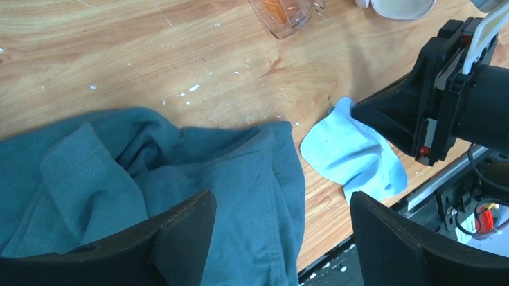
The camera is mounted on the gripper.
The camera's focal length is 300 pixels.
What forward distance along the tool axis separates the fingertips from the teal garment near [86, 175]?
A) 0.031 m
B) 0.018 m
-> B) 0.018 m
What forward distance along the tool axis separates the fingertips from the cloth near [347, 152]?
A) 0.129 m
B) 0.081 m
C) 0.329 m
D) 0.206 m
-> A) 0.129 m
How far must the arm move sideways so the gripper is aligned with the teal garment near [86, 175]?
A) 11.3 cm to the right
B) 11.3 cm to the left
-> B) 11.3 cm to the left
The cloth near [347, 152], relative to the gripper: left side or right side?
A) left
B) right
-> B) right
